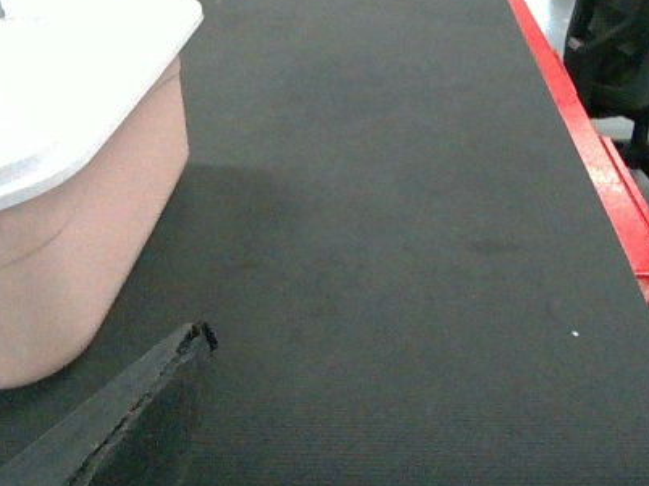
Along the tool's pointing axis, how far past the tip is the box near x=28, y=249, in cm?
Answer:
Around 18.1 cm.
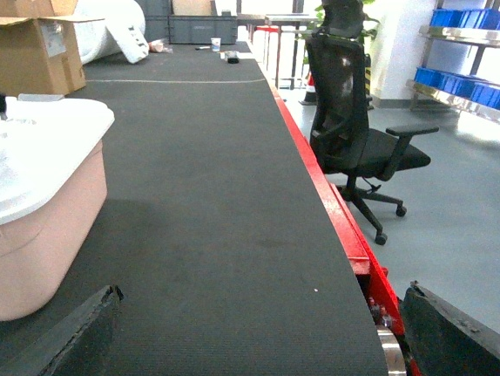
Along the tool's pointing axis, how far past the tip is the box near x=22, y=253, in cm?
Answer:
Around 18.3 cm.
